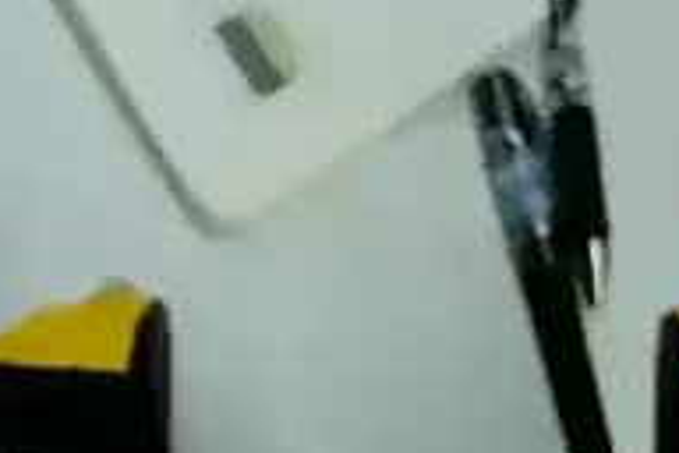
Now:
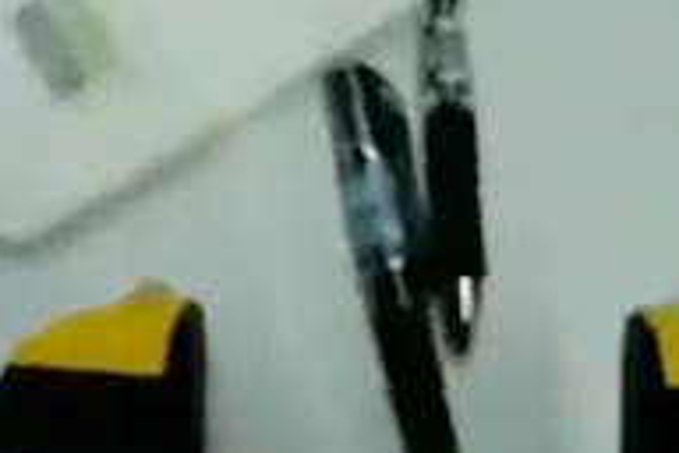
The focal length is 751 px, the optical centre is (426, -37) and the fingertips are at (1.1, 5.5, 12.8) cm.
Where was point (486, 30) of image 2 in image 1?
[595, 43]
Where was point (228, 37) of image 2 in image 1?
[400, 46]
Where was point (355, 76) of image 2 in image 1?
[499, 80]
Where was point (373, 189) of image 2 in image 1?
[521, 170]
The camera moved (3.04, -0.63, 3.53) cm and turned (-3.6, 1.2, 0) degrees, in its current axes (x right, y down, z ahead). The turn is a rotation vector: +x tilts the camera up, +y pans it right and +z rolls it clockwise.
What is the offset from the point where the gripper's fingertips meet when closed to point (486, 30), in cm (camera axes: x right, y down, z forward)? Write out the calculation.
Match in image 1: (595, 43)
Lens distortion: small
Without the rotation = (595, 43) rotated by (3.6, -1.2, 0) degrees = (578, -5)
Disparity in x = 578 − 486 = 92 px
Pixels from centre = 578 − 426 = 152 px
Depth = (focal length × move right − pixels from centre × move ahead) ÷ disparity = (751 × 3.04 − 152 × 3.53) ÷ 92 = (2283.04 − 536.56) ÷ 92 = 1746.48 ÷ 92 = 19.0 cm
Right of the camera = (x − centre x) × depth ÷ focal length = (486 − 426) × 19.0 ÷ 751 = 1.5 cm
Down from the camera = (y − centre y) × depth ÷ focal length = (30 − (-37)) × 19.0 ÷ 751 = 1.7 cm
From the fingertips = (right, down, depth) − fingertips = (1.5, 1.7, 19.0) − (1.1, 5.5, 12.8) = (0.4, -3.8, 6.2) cm
Would the fingertips close on that exact spot? no
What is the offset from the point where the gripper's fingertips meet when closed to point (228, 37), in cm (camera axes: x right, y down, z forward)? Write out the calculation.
Match in image 1: (400, 46)
Lens distortion: small
Without the rotation = (400, 46) rotated by (3.6, -1.2, 0) degrees = (384, -1)
Disparity in x = 384 − 228 = 156 px
Pixels from centre = 384 − 426 = -42 px
Depth = (focal length × move right − pixels from centre × move ahead) ÷ disparity = (751 × 3.04 − (-42) × 3.53) ÷ 156 = (2283.04 − (-148.26)) ÷ 156 = 2431.3 ÷ 156 = 15.6 cm
Right of the camera = (x − centre x) × depth ÷ focal length = (228 − 426) × 15.6 ÷ 751 = -4.1 cm
Down from the camera = (y − centre y) × depth ÷ focal length = (37 − (-37)) × 15.6 ÷ 751 = 1.5 cm
From the fingertips = (right, down, depth) − fingertips = (-4.1, 1.5, 15.6) − (1.1, 5.5, 12.8) = (-5.2, -4.0, 2.8) cm
Would the fingertips close on that exact spot? no
